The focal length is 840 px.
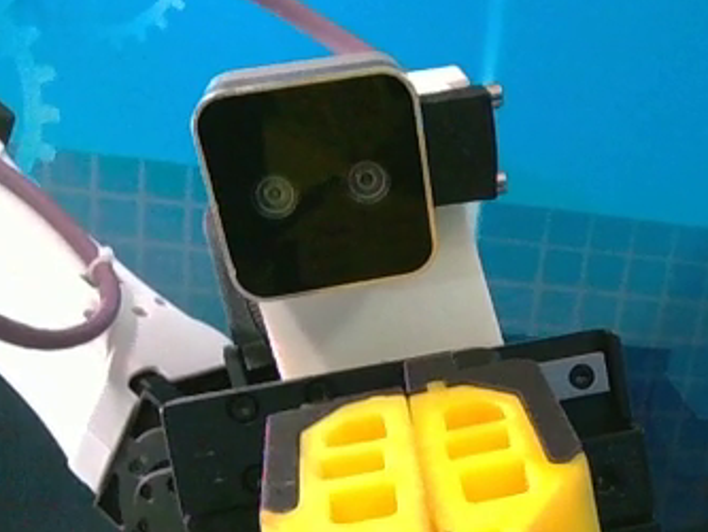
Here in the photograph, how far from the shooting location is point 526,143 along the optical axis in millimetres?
692

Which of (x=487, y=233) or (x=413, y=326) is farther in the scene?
(x=487, y=233)

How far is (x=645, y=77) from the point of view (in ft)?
2.23

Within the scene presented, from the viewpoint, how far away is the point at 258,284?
174 mm

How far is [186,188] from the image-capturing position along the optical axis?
712 mm

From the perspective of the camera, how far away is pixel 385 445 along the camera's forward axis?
0.14 metres

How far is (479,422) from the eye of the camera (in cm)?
14.5

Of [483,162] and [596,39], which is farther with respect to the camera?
[596,39]

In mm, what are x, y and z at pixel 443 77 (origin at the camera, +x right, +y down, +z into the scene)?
(19, -39, 181)

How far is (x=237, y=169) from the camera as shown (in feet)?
0.54

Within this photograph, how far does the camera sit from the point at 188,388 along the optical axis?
1.006ft

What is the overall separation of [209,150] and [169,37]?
0.56 m

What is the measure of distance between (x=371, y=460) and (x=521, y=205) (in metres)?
0.59

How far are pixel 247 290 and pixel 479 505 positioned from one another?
76 millimetres

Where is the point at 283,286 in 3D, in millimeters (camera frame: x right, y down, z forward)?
(-14, 4, 175)

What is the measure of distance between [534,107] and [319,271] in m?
0.55

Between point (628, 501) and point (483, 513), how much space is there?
0.07m

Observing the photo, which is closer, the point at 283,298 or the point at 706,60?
the point at 283,298

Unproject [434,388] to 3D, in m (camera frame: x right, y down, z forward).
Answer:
(0.015, 0.023, 0.156)

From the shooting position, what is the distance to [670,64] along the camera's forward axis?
678 mm
